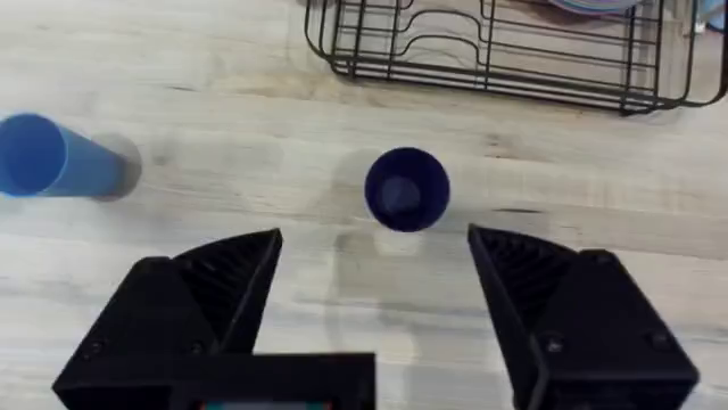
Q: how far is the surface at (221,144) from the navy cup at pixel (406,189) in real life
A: About 21.7 cm.
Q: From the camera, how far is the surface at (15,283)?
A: About 45.9 cm.
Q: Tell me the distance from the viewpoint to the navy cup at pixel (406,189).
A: About 47.0 cm.
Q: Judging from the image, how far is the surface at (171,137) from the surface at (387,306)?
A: About 31.1 cm.
